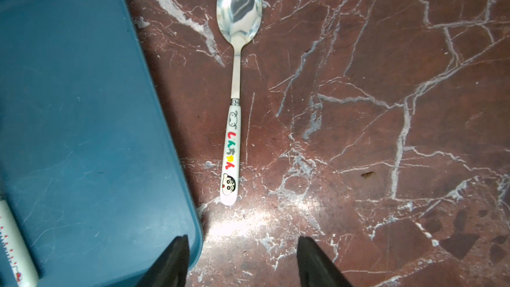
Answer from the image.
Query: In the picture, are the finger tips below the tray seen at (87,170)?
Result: yes
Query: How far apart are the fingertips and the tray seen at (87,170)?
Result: 16.6 centimetres
